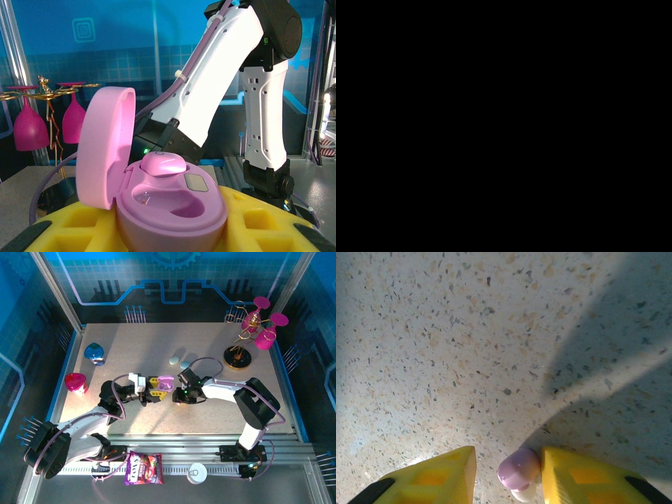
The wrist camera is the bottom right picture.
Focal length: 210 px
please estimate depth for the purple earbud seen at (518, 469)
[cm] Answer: About 8.7 cm.
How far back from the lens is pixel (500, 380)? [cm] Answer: About 9.5 cm.
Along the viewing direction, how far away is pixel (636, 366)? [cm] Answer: About 6.9 cm.
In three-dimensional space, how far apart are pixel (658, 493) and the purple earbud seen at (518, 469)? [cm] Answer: About 4.9 cm.
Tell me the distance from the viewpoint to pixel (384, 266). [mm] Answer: About 110 mm.
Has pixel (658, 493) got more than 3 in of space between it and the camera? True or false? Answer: False.
